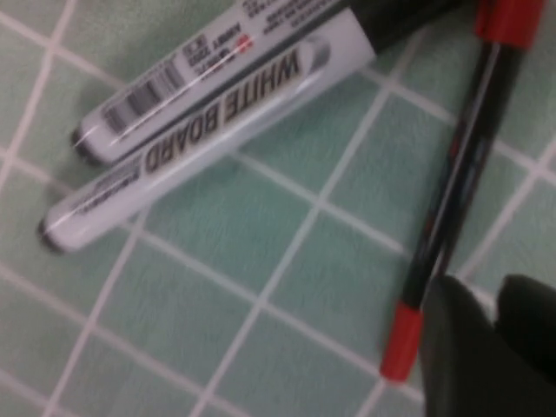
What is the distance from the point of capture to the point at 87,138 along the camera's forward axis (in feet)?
0.546

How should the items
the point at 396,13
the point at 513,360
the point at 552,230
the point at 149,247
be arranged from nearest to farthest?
the point at 513,360 < the point at 396,13 < the point at 552,230 < the point at 149,247

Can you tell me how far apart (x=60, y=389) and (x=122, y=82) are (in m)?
0.122

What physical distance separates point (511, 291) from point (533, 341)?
0.012 metres

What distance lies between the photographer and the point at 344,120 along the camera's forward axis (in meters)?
0.163

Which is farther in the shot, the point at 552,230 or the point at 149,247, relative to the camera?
the point at 149,247

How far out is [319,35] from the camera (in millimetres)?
144

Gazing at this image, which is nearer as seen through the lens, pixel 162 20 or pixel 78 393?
pixel 162 20

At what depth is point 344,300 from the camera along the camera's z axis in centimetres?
17.7

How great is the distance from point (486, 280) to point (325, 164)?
0.063 metres

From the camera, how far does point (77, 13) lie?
6.62 inches

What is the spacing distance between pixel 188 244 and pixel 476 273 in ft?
0.313

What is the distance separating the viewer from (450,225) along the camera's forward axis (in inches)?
6.13

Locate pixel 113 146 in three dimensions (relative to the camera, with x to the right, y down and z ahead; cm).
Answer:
(-5.0, -2.1, 16.6)

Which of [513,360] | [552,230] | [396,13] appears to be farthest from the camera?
[552,230]

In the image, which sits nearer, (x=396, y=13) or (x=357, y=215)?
(x=396, y=13)

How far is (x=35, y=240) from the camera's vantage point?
191 millimetres

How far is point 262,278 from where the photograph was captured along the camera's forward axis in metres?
0.180

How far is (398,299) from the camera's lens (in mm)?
173

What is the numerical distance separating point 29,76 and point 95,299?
0.080 meters

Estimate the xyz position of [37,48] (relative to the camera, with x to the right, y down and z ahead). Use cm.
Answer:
(-7.6, -5.4, 17.3)

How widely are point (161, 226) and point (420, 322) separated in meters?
0.091

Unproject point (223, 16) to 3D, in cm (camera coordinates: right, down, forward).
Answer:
(-1.4, -5.7, 15.1)
